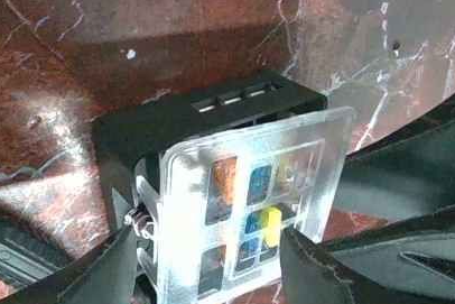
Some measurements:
Follow the gripper's pointing line: does it get within 2 cm of the thin yellow fuse located at (271,215)? Yes or no? no
How far ahead of the fingertips, along the approach axis, is the thin yellow fuse located at (271,215)? (in centimetres) In the gripper's forward direction, the gap from the tips to the thin yellow fuse located at (271,215) measures 2.2 cm.
